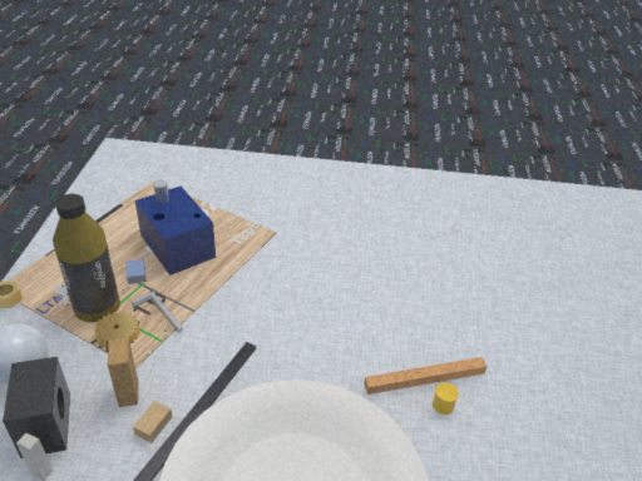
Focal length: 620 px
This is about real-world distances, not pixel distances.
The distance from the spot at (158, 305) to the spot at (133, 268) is 7 centimetres.
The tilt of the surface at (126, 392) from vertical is 0°.
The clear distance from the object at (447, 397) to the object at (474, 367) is 2 centimetres.
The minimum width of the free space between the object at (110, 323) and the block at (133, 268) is 6 centimetres.
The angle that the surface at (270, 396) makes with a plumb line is 67°.
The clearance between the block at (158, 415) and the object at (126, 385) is 2 centimetres.
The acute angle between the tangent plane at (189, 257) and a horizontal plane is 90°.
